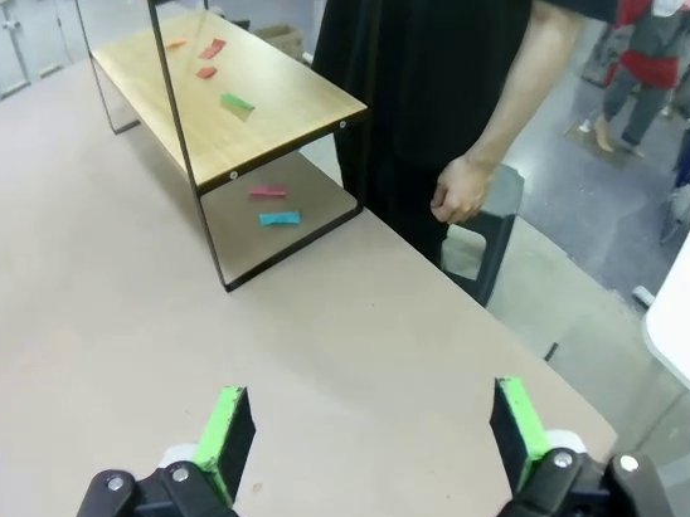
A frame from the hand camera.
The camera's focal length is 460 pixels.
1. From the camera, how far is pixel x=583, y=463? I need it in inches. Format: JSON
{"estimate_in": 3.5}
2. The shelf near x=266, y=120 is how far from the camera? I need it in inches. Format: JSON
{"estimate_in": 17.3}
3. Determine the additional camera distance of pixel x=559, y=318 over pixel x=207, y=228. I need it in inches. Format: JSON
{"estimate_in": 43.8}
4. Need to know the nearer one: pixel x=1, y=454 or pixel x=680, y=469. Format: JSON
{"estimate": "pixel x=1, y=454"}
5. Where along the depth axis is pixel x=205, y=15, counting from the camera? I need it in inches. Format: JSON
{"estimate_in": 24.3}
6. From this vantage point, how far off is pixel x=207, y=189? I need it in inches. Format: JSON
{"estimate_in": 15.2}
